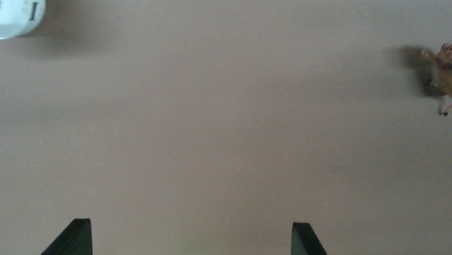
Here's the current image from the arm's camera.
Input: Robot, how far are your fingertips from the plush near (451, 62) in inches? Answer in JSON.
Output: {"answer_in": 16.7}
